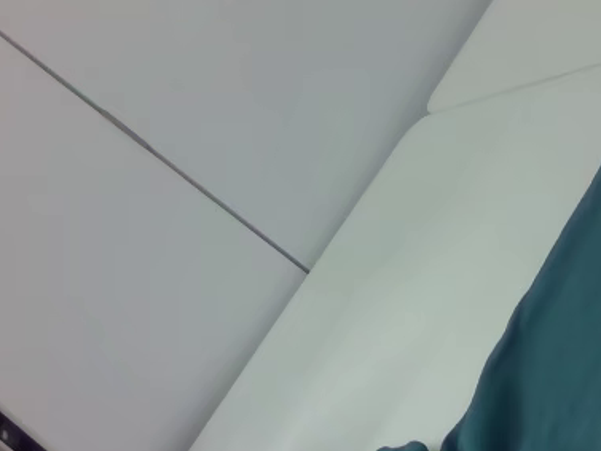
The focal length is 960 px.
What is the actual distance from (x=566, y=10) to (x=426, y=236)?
229mm

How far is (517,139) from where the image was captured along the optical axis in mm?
718

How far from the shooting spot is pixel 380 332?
0.705 m

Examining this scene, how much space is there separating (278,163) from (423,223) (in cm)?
22.9

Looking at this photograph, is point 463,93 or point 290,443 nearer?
point 290,443

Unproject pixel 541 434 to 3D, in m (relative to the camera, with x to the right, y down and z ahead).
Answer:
(0.115, 0.099, 0.451)

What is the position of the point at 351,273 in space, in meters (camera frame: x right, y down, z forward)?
(0.045, 0.042, 0.844)

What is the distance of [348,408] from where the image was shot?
2.174 feet

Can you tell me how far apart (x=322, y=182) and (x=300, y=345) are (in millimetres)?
204

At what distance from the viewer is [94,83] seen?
0.895m

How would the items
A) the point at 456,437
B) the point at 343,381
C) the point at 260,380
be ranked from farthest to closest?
the point at 260,380
the point at 343,381
the point at 456,437

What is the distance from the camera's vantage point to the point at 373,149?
3.254 ft

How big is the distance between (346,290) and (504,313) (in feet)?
0.894

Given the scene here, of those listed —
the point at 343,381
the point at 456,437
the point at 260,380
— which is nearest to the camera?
the point at 456,437

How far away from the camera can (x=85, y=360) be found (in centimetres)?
89.3

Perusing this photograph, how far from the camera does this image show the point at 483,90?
0.854m

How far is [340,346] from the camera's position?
75.4 centimetres

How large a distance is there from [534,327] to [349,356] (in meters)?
0.228

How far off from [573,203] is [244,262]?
0.428 m

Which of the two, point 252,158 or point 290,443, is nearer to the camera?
point 290,443

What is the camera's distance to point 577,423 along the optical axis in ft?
1.430

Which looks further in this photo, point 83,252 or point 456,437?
point 83,252

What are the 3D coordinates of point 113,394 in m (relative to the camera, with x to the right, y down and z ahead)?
(-0.172, 0.157, 0.903)
